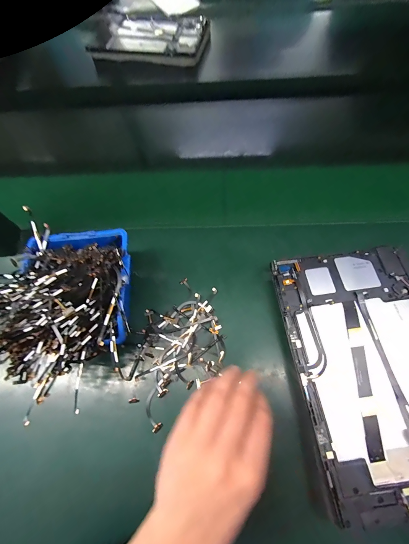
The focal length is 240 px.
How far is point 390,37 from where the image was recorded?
69.4 centimetres

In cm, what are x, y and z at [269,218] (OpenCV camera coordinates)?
(9.6, -7.9, 36.2)

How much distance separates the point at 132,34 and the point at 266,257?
609 mm

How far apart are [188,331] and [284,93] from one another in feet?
1.659

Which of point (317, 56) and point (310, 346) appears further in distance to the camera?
point (317, 56)

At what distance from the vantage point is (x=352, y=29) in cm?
67.9

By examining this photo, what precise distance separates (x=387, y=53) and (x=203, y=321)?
987mm

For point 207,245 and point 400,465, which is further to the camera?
point 207,245

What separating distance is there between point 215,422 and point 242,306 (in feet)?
0.481

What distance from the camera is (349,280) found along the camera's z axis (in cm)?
28.8

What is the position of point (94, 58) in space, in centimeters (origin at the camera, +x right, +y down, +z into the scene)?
(-24.6, -48.1, 55.0)

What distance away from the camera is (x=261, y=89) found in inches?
19.36

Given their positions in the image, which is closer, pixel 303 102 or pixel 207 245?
pixel 207 245

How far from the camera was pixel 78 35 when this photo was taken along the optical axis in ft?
1.942

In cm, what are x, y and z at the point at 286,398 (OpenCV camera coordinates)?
(8.9, 13.8, 26.7)

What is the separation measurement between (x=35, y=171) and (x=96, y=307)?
486 mm

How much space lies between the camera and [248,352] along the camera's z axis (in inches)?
11.18

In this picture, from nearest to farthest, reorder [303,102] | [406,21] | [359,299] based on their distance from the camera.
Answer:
[359,299] → [303,102] → [406,21]

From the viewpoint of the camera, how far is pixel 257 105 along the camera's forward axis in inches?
20.52

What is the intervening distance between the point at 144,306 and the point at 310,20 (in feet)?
3.053

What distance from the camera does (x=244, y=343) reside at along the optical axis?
28.8cm

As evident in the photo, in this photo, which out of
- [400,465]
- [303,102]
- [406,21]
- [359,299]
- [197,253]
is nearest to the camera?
[400,465]

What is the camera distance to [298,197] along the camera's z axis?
15.06 inches
